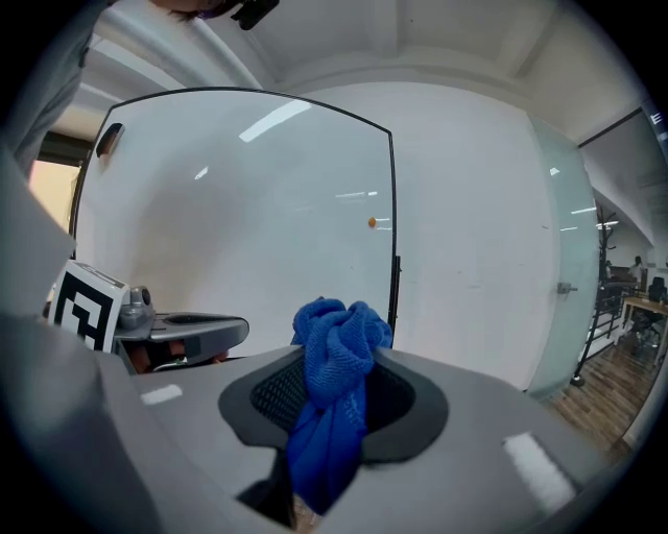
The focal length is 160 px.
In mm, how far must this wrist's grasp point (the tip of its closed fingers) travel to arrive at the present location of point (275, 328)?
403

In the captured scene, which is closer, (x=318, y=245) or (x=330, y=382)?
(x=330, y=382)

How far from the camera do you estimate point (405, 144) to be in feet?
2.622

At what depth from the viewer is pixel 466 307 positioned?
0.758 meters

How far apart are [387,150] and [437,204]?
430 mm

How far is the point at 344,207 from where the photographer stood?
0.517 meters

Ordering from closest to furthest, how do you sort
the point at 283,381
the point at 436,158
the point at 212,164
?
the point at 283,381
the point at 212,164
the point at 436,158

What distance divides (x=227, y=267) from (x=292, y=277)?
0.188 meters

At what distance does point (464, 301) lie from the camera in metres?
0.759

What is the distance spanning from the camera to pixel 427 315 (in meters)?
0.808

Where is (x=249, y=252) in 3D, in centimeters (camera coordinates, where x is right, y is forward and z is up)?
(-23.5, 40.3, 3.6)

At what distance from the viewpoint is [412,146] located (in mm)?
790

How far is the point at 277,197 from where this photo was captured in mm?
422

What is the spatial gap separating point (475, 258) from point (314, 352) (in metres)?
1.055

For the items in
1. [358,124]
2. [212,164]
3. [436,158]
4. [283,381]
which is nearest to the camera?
[283,381]

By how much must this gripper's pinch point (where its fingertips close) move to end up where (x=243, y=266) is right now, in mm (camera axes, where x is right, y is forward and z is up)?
(-245, 292, 51)

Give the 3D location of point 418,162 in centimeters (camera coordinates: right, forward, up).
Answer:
(49.8, 78.8, 62.6)

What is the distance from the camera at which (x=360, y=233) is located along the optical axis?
0.549 metres

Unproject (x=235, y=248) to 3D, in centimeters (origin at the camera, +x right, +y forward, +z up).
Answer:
(-27.1, 38.6, 4.6)

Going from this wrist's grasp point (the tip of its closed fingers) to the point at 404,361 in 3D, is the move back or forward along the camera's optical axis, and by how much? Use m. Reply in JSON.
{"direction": "back", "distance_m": 0.034}

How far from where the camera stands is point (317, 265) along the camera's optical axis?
0.490 m

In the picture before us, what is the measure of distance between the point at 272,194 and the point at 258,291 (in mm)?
282

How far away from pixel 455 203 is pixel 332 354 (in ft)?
3.449

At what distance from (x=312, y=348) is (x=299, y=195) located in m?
0.458

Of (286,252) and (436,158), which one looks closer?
(286,252)

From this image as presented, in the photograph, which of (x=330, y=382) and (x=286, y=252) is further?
(x=286, y=252)

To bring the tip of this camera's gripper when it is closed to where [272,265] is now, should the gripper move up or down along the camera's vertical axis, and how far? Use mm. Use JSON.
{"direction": "up", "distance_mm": 54}
